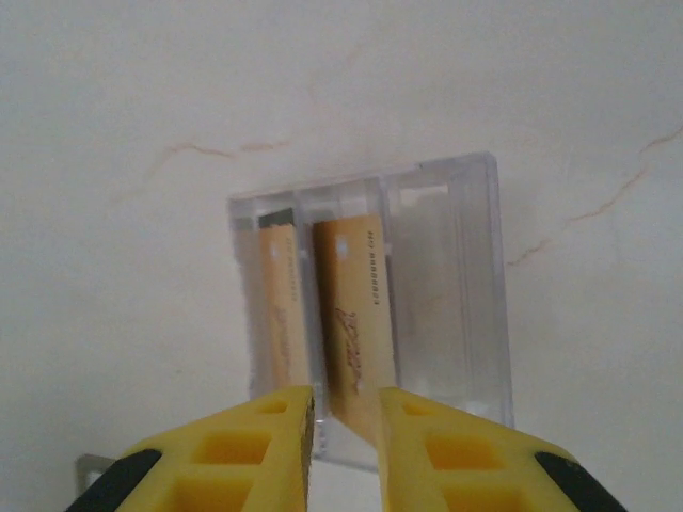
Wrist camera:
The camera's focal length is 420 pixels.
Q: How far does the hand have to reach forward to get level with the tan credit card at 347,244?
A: The fingertips would come level with the tan credit card at 347,244 after a forward move of 2.8 in.
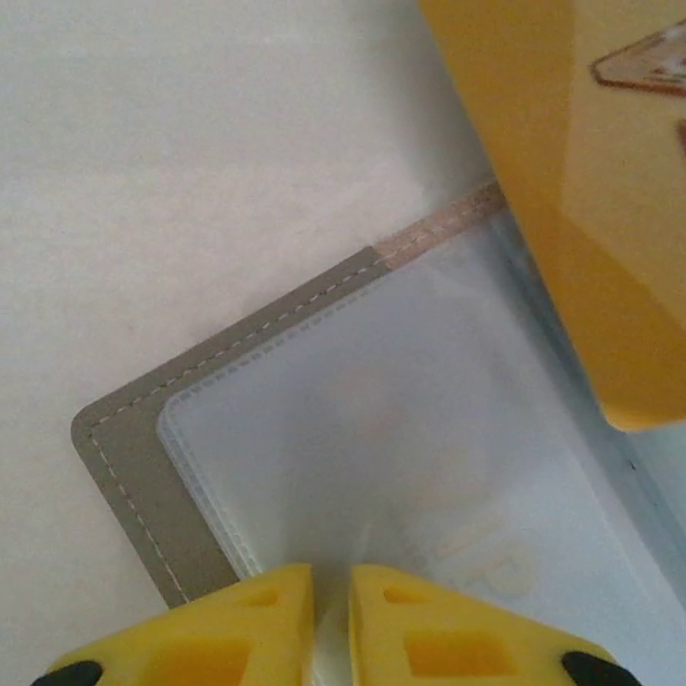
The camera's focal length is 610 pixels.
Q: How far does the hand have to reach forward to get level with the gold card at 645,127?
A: The fingertips would come level with the gold card at 645,127 after a forward move of 0.4 in.
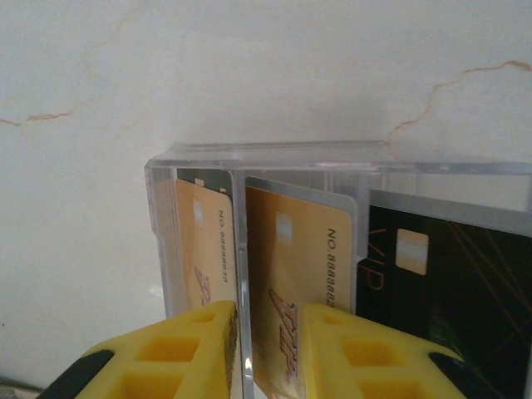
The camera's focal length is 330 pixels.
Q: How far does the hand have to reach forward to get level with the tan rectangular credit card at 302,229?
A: The fingertips would come level with the tan rectangular credit card at 302,229 after a forward move of 0.4 in.
